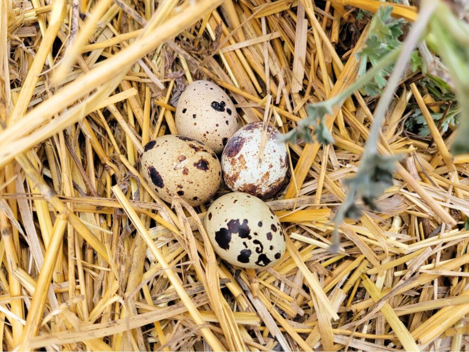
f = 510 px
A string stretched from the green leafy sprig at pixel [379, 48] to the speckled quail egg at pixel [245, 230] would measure 8.5 centimetres.
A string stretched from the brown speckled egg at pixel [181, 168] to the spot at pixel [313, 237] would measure 6.6 centimetres.
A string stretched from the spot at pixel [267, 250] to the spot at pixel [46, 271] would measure 8.5 centimetres.
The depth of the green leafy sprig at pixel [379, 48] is 17.9 centimetres.
